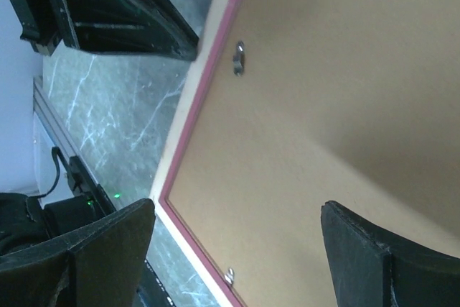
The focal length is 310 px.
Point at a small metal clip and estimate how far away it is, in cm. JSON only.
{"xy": [238, 57], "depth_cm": 21.9}
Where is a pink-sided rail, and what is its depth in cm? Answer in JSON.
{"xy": [224, 31], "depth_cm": 22.0}
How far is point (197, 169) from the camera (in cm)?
27.8
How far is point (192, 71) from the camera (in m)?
0.247
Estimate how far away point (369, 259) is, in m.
0.089
